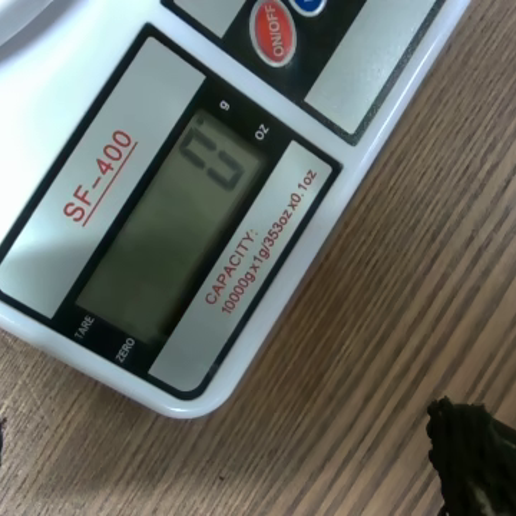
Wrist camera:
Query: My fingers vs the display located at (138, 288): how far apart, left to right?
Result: 2.0 centimeters to the left
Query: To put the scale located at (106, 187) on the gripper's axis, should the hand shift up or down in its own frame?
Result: up
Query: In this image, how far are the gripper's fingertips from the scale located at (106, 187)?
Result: 5.6 centimeters
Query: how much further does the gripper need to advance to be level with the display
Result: 2.1 centimeters
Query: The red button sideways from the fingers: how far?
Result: 1.1 centimeters to the right
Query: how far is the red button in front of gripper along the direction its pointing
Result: 4.9 centimeters
